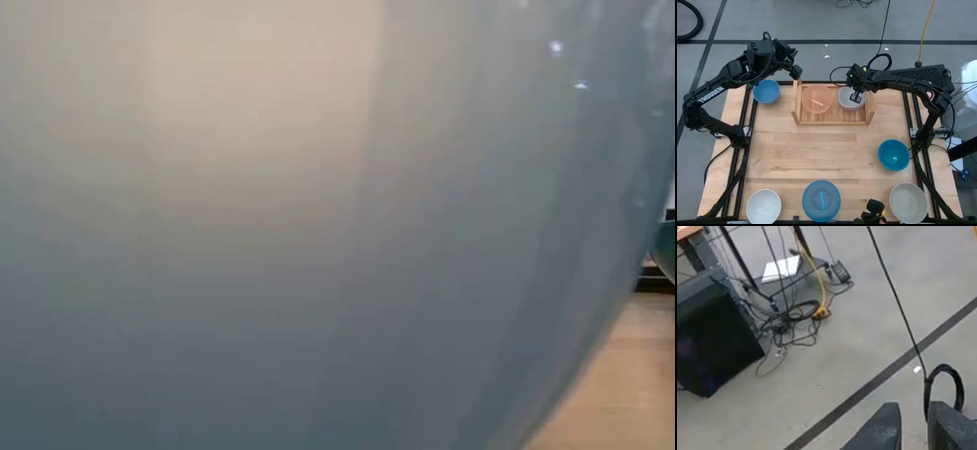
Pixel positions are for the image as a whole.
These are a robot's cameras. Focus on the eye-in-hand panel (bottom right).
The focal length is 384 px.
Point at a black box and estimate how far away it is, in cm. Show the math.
Position in the image: (698, 343)
Endpoints: (679, 304), (730, 378)
Size in the image = √((730 − 679)² + (378 − 304)²) = 90 px
True size ≈ 50.3 cm
Distance from the camera = focal length × true size ÷ size in the image = 384 × 50.3 ÷ 90 = 214.6 cm
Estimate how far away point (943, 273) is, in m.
2.575
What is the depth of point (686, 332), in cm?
201.2
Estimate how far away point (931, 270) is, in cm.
264.1
